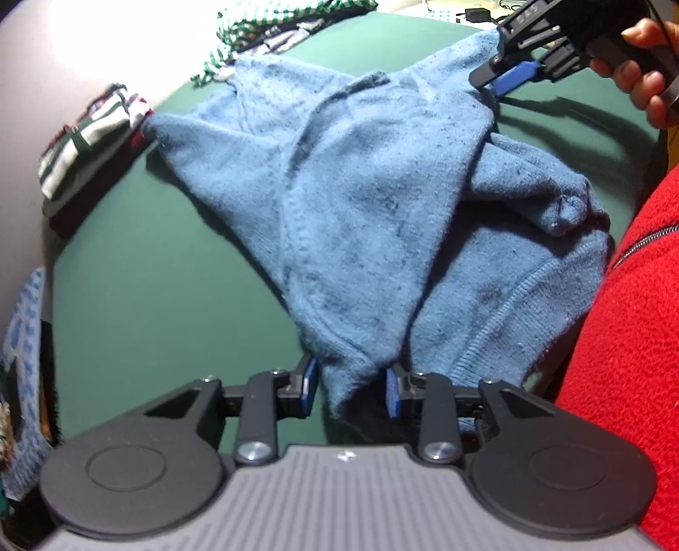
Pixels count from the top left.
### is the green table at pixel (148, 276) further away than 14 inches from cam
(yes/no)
No.

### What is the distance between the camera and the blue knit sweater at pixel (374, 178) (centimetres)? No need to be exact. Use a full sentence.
The blue knit sweater at pixel (374, 178) lies at roughly 21 centimetres from the camera.

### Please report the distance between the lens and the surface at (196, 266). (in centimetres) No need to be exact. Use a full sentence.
From the lens, the surface at (196, 266) is about 25 centimetres away.

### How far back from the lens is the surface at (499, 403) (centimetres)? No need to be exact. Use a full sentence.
The surface at (499, 403) lies at roughly 8 centimetres from the camera.

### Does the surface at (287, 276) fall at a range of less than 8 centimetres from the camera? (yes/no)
No.

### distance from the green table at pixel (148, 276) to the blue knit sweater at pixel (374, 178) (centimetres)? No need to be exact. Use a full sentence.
From the green table at pixel (148, 276) to the blue knit sweater at pixel (374, 178) it is 24 centimetres.

